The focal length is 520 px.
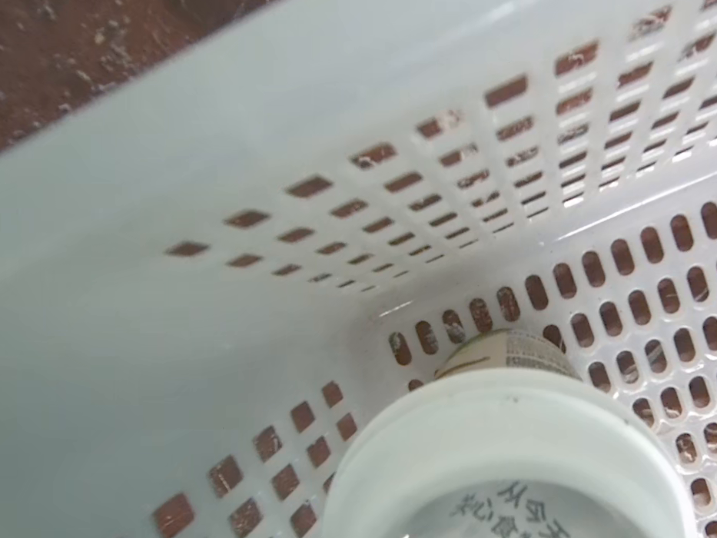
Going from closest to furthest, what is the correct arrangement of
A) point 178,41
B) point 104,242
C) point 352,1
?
point 352,1, point 104,242, point 178,41

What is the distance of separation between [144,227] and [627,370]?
135 millimetres

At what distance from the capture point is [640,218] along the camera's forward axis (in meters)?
0.140

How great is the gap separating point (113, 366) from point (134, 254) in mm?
29

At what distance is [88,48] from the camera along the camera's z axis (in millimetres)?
193

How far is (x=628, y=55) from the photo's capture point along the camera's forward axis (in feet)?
0.233

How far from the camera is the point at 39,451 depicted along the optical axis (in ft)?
0.329

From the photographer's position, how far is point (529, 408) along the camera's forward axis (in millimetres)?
80

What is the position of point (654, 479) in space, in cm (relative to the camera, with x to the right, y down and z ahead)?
(4.8, 3.3, 7.4)

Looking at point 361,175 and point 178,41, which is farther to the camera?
point 178,41

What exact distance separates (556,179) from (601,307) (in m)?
0.056

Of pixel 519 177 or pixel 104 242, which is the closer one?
pixel 104 242

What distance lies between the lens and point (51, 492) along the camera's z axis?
0.100 m

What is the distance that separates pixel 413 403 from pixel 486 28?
0.055 metres

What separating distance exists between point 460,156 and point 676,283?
9.4 centimetres

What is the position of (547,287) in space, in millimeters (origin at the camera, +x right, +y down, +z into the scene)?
(58, 5, 151)

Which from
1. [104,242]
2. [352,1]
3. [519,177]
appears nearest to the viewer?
[352,1]

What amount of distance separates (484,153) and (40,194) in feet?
0.199

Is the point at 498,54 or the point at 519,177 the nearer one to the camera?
the point at 498,54

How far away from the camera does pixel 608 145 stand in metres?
0.104

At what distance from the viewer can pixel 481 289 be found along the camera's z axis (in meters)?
0.158

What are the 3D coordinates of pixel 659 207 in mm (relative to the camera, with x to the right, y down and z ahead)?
(89, -18, 138)

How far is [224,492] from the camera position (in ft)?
0.404
